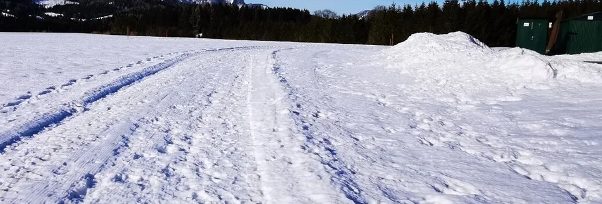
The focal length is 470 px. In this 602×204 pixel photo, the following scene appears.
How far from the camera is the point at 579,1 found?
6111cm

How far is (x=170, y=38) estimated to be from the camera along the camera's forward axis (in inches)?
1699

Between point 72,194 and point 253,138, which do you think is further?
point 253,138

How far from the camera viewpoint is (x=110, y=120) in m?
6.08

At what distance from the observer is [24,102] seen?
6.83m

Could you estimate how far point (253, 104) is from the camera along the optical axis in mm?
8107

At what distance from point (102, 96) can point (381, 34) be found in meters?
45.1

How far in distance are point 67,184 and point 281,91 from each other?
6451 mm

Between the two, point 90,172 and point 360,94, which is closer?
point 90,172

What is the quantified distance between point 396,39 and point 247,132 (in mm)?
45012

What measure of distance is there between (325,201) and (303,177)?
1.93 feet

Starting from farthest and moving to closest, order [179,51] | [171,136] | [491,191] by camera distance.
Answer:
1. [179,51]
2. [171,136]
3. [491,191]

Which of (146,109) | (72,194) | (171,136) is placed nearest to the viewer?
(72,194)

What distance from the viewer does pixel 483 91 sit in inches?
418

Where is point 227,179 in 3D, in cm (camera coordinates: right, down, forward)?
(-67, 69, 413)

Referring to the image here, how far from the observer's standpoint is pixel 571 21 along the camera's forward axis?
106 ft

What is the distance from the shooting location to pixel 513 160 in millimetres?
5591

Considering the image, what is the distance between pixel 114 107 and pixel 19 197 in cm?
396

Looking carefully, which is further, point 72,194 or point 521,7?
point 521,7

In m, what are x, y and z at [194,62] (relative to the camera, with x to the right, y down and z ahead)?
(-3.77, -1.37, 15.98)

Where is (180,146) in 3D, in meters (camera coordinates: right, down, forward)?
(-1.38, 0.50, 5.13)

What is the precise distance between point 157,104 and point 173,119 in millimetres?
1294

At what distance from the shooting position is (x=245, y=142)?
18.0 feet
